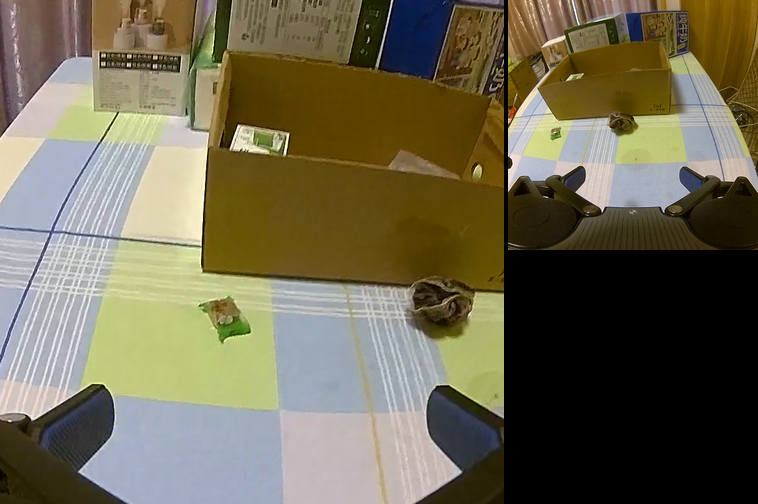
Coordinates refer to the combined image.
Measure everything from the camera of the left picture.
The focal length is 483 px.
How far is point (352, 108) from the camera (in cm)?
54.1
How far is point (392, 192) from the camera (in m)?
0.373
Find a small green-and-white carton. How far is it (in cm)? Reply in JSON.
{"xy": [262, 139], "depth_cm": 47.4}
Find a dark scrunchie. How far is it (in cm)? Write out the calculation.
Pixel: (443, 300)
Edges: (435, 325), (445, 278)
Span in the image = sqrt((445 - 435)^2 + (325 - 278)^2) = 48 px
True span: about 4.1 cm
Depth = focal length * true span / span in the image = 483 * 4.1 / 48 = 41.3 cm
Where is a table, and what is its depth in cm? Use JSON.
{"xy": [182, 463], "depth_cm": 30.1}
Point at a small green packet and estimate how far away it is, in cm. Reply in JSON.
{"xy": [226, 318], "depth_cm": 38.3}
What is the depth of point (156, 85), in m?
0.593
